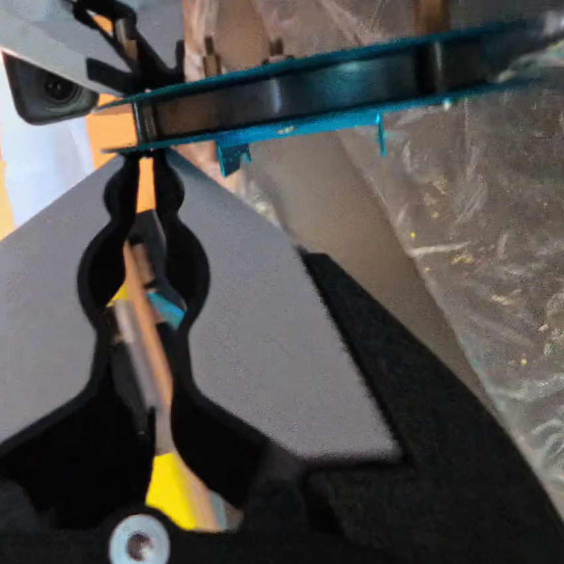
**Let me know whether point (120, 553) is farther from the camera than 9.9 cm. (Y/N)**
N

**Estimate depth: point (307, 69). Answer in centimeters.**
It's 11.1 cm away.

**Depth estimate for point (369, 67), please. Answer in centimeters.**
11.5 cm from the camera.

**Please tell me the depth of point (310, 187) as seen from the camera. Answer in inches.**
Approximately 11.9 in.

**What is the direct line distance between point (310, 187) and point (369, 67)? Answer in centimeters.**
That's roughly 18.6 cm.

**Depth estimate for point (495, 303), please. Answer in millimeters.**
About 215 mm from the camera.

